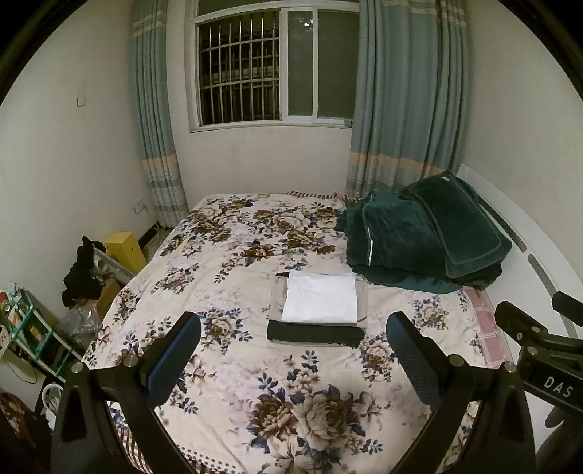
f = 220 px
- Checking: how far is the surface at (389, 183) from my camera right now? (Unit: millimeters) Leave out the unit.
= 1568
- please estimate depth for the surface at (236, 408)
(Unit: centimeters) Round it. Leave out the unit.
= 53
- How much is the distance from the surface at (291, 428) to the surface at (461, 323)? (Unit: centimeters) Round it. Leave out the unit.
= 80
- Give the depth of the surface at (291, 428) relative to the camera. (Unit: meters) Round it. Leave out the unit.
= 0.49
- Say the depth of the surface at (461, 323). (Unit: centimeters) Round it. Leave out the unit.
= 73
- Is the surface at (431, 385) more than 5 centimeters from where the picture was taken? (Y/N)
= Y
